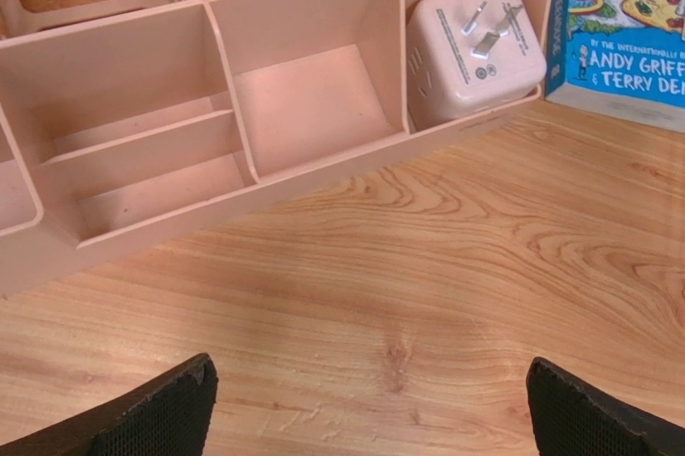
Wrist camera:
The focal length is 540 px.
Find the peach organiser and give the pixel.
(x=84, y=160)
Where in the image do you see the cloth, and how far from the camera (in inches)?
not in the image
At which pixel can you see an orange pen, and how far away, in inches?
not found
